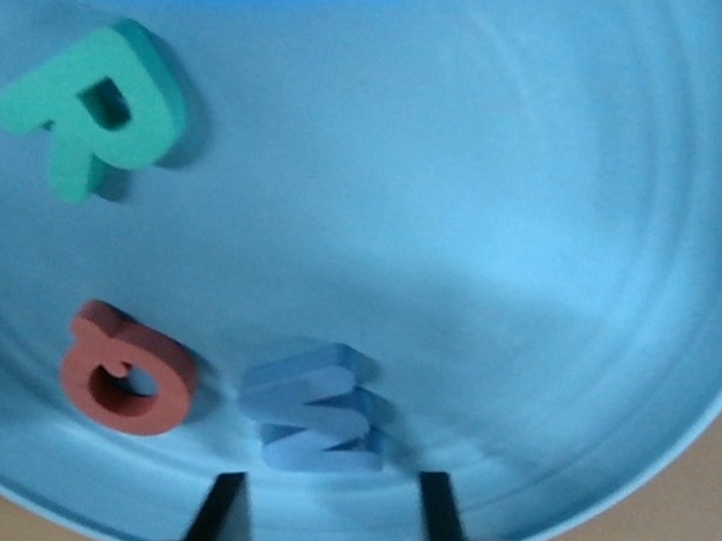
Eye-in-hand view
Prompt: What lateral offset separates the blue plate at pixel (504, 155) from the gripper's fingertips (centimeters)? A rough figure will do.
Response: right: 4 cm

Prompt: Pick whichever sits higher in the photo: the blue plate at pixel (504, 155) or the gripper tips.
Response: the blue plate at pixel (504, 155)

